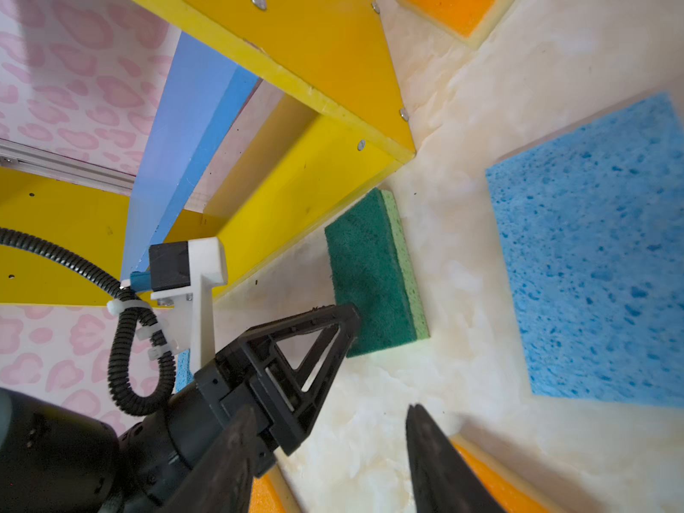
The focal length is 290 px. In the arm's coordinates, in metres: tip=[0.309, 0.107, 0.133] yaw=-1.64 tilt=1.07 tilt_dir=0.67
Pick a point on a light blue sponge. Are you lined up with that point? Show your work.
Light blue sponge: at (614, 248)
Spot straight below the gripper: (488, 380)
Offset right in the picture: about 0.066 m
Offset up in the picture: about 0.060 m
Picture right, in the arm's axes = (cos(yaw), sin(yaw)) = (cos(-1.64), sin(-1.64)) = (-0.069, -0.998)
Picture up, in the arm's axes = (-sin(yaw), cos(yaw)) = (0.998, -0.069)
Move = offset right * picture right + offset up * picture up = 0.066 * (-0.069, -0.998) + 0.060 * (0.998, -0.069) = (0.055, -0.070) m
Target = tip + move = (0.309, 0.107) + (0.055, -0.070) = (0.364, 0.037) m
Length of the move = sqrt(0.055^2 + (-0.070)^2) = 0.089 m
Lined up (within 0.02 m)? 0.089 >= 0.02, so no
